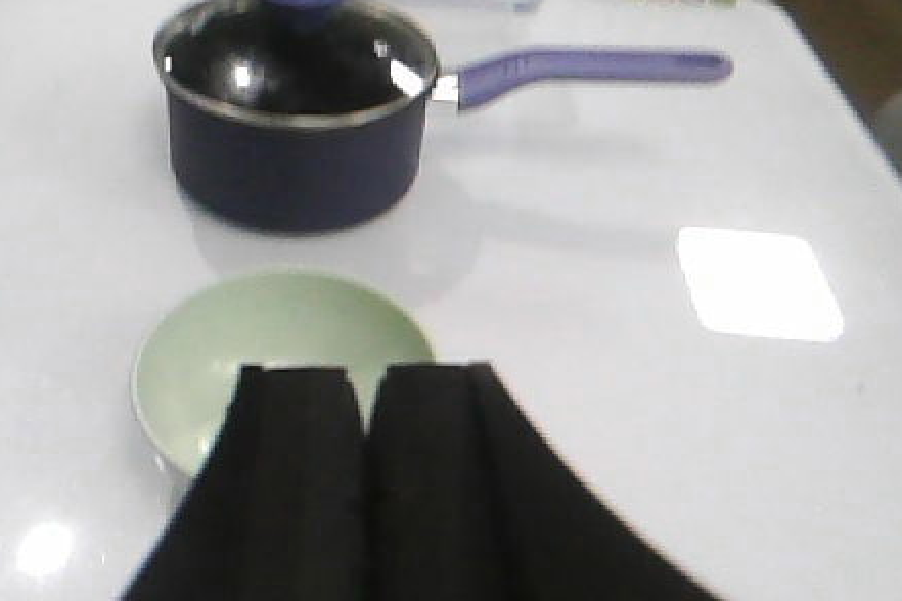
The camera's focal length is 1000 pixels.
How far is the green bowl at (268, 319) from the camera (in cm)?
46.5
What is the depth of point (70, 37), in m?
0.79
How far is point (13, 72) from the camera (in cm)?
74.1
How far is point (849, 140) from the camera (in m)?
0.74
